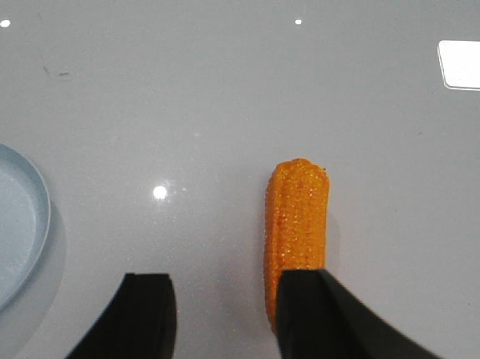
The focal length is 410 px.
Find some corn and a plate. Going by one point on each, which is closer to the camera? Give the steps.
Corn: pixel (298, 185), depth: about 29.6 cm
Plate: pixel (1, 209), depth: about 34.2 cm
Depths: 29.6 < 34.2
Answer: corn
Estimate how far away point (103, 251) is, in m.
0.320
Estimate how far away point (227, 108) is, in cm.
39.1
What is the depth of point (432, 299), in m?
0.294
